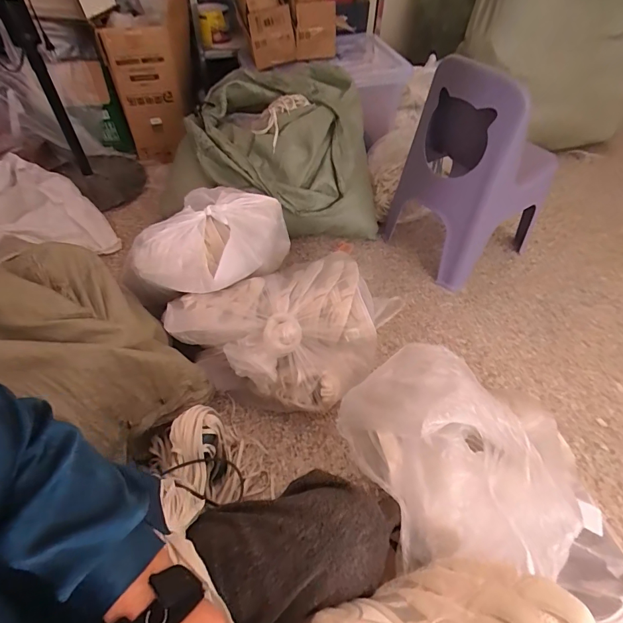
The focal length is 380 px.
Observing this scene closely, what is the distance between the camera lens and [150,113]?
1445 mm

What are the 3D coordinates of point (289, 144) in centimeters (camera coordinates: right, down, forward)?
(-6.0, -46.8, 107.8)

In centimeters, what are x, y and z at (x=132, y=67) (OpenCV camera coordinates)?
(-61.7, -84.0, 132.0)

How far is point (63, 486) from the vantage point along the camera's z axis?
27.2 centimetres

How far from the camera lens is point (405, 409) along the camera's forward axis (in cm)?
59.6

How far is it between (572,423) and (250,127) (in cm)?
113.8

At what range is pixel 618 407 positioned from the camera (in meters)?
0.96

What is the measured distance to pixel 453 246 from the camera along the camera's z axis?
1116 mm

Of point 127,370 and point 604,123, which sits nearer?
point 127,370

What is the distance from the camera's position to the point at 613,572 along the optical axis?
627 mm

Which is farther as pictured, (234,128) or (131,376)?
(234,128)

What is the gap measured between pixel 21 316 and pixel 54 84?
133.9 cm

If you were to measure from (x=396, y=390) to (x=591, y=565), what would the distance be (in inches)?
17.53

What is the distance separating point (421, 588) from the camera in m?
0.39

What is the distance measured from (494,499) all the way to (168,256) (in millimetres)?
734

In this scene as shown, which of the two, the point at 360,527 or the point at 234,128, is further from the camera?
the point at 234,128

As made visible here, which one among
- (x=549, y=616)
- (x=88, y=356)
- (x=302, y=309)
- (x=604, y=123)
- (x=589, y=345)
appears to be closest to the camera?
(x=549, y=616)

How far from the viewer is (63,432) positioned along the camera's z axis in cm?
28.8

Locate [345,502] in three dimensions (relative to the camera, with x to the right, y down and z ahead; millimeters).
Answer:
(34, 192, 386)

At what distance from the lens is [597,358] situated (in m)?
1.05

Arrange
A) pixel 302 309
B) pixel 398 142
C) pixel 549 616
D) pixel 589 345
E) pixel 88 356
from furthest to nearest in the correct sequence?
pixel 398 142, pixel 589 345, pixel 302 309, pixel 88 356, pixel 549 616

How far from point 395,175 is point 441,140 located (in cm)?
17.5

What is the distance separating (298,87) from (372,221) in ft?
1.50
